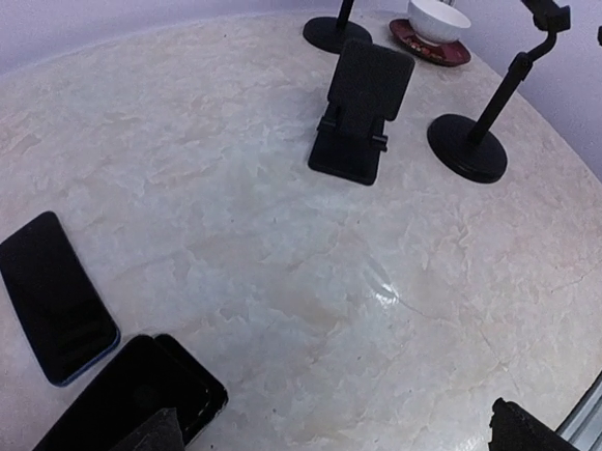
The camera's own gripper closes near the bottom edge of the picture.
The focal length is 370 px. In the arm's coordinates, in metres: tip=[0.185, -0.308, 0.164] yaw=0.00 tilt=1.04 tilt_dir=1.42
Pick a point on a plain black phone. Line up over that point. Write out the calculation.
Plain black phone: at (69, 329)
Going straight down, the gripper lands at: (280, 444)
Offset right in the image ≈ -0.165 m
Offset up in the image ≈ 0.062 m
Image right, in the arm's axes = (cos(yaw), sin(yaw)) = (cos(0.00), sin(0.00)) = (1.000, 0.000)
Image up, in the arm's axes = (-sin(yaw), cos(yaw)) = (0.000, 1.000)
Move = offset right × image right + offset up × image up = -0.165 × (1.000, 0.000) + 0.062 × (0.000, 1.000) = (-0.165, 0.062) m
New position = tip + move = (0.185, -0.308) + (-0.165, 0.062) = (0.020, -0.246) m
Distance to move = √((-0.165)² + 0.062²) = 0.176 m
Lined up before the move (within 0.02 m)? 0.176 ≥ 0.02, so no
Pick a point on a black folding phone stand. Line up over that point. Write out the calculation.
Black folding phone stand: at (371, 77)
Going straight down, the gripper lands at: (280, 444)
Offset right in the image ≈ 0.054 m
Offset up in the image ≈ 0.292 m
Image right, in the arm's axes = (cos(yaw), sin(yaw)) = (cos(0.00), sin(0.00)) = (1.000, 0.000)
Image up, in the arm's axes = (-sin(yaw), cos(yaw)) = (0.000, 1.000)
Move = offset right × image right + offset up × image up = 0.054 × (1.000, 0.000) + 0.292 × (0.000, 1.000) = (0.054, 0.292) m
New position = tip + move = (0.185, -0.308) + (0.054, 0.292) = (0.239, -0.016) m
Distance to move = √(0.054² + 0.292²) = 0.297 m
Lined up before the move (within 0.02 m)? 0.297 ≥ 0.02, so no
